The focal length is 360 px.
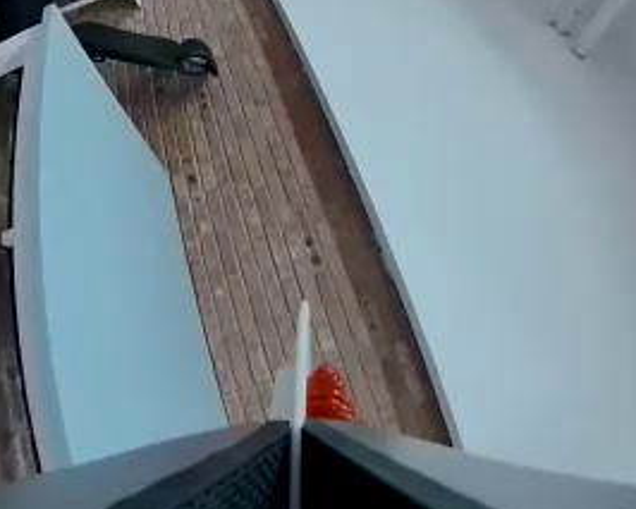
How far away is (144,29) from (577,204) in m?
2.127

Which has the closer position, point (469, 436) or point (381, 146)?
point (469, 436)

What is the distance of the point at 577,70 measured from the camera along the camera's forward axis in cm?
144.0

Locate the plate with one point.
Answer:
(297, 467)

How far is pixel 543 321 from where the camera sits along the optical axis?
3.610 ft

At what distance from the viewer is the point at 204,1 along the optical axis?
63.68 inches

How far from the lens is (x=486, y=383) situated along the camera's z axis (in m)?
1.034

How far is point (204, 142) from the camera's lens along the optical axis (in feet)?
4.463

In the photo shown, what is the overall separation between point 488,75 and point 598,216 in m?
0.731

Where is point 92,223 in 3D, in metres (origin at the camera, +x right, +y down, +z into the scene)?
(-0.408, -0.056, 0.582)

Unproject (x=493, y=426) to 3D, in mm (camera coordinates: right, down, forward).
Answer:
(543, 527, 997)

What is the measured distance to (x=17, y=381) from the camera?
3.381ft

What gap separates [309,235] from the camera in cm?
127.7

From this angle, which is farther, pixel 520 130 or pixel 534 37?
pixel 534 37

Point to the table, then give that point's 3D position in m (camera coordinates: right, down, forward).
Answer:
(92, 287), at (-0.367, 0.055, 0.523)

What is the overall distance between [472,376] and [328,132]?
3.381ft

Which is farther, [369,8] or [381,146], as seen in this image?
[369,8]

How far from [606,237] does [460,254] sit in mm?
654

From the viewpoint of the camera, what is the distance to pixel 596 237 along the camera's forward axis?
1.200m

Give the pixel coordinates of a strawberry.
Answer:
(326,400)
